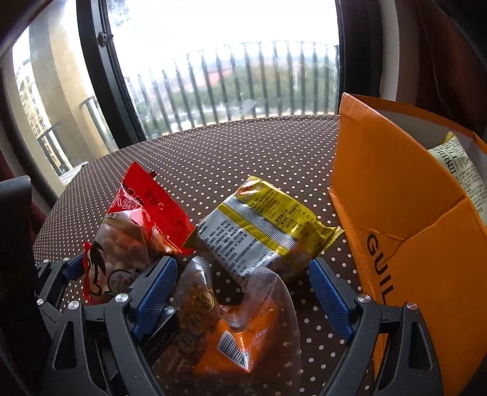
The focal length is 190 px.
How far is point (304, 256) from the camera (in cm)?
12.0
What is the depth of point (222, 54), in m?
0.42
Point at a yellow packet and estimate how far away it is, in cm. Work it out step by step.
Location: (259, 226)
Edges: (232, 194), (302, 269)
Size in pixels = √((302 - 232)² + (269 - 194)²) = 103 px
Physical size ≈ 7.5 cm
Distance = focal length · physical size / size in pixels = 190 · 7.5 / 103 = 13.8 cm
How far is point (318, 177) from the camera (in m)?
0.21
